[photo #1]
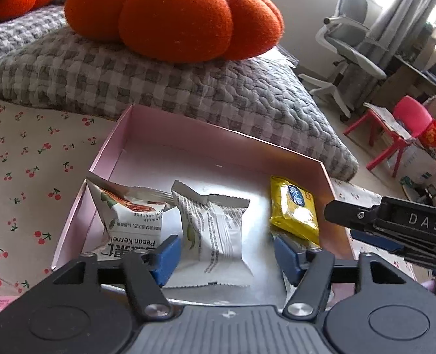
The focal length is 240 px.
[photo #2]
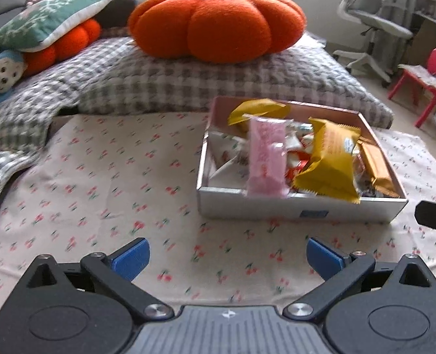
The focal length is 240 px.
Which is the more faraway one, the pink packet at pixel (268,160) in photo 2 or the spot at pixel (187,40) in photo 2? The spot at pixel (187,40) in photo 2
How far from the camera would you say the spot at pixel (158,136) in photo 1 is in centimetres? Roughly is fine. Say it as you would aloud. Twenty-eight centimetres
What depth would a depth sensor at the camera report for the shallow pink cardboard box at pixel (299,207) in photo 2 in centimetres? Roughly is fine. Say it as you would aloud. Twenty-four centimetres
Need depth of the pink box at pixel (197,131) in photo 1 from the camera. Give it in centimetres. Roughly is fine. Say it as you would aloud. Twenty-seven centimetres
